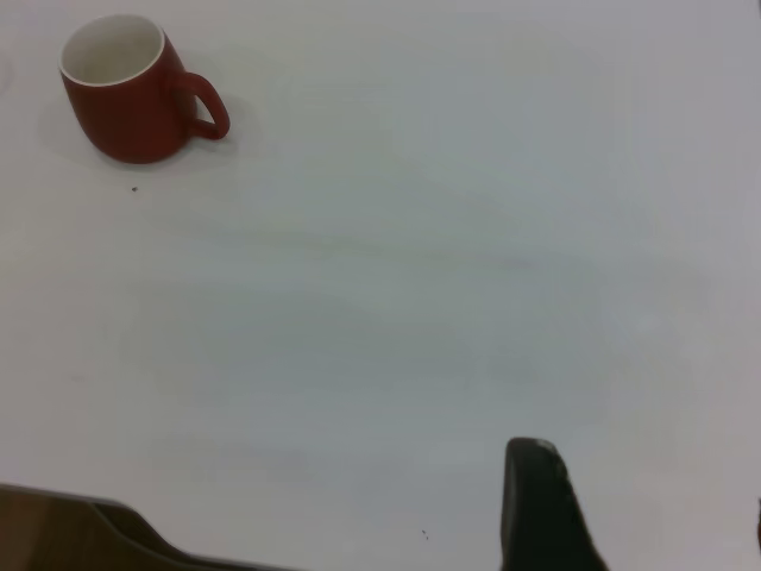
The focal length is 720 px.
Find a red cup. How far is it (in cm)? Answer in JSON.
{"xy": [125, 94], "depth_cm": 52.7}
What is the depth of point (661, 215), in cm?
56.3
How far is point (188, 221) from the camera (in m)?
0.577
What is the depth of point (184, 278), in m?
0.551
